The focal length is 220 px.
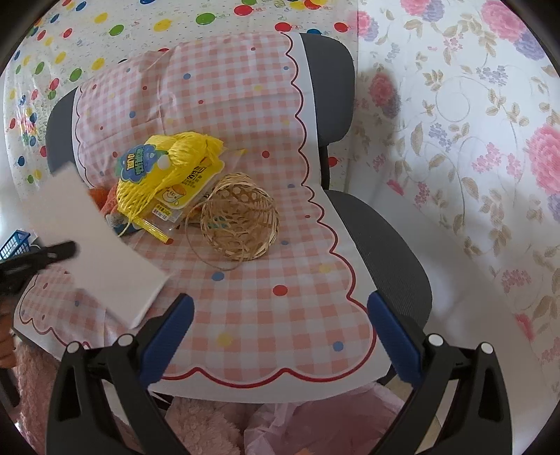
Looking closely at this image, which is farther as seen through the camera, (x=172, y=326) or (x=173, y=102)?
(x=173, y=102)

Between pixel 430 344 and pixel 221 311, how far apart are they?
18.3 cm

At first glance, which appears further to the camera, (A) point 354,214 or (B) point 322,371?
(A) point 354,214

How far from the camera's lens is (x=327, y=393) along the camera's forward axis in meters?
0.150

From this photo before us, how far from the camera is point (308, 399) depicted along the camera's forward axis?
0.149 metres

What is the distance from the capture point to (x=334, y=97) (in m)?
0.350

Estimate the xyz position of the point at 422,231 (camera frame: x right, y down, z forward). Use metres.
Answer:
(0.362, -0.014, 0.458)

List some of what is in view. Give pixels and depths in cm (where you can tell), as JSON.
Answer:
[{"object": "flat white box", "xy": [102, 245]}, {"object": "woven basket", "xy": [242, 220], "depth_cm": 31.3}, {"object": "pink checked cloth", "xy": [273, 298], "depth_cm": 21.3}, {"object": "grey chair", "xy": [385, 245], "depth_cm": 26.6}, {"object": "yellow net bag", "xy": [157, 174]}]

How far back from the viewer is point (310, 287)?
22.2 cm

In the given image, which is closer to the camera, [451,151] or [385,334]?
[385,334]

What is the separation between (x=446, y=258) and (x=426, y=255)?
6.7 cm

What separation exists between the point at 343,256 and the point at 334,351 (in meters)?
0.121

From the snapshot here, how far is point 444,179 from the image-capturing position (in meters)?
0.360

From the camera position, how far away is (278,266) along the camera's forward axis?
9.83 inches

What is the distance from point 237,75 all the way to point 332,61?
193 mm

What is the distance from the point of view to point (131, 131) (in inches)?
12.92

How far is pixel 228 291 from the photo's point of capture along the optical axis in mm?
220

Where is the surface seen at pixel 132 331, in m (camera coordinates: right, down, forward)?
(-0.149, 0.096, 0.167)
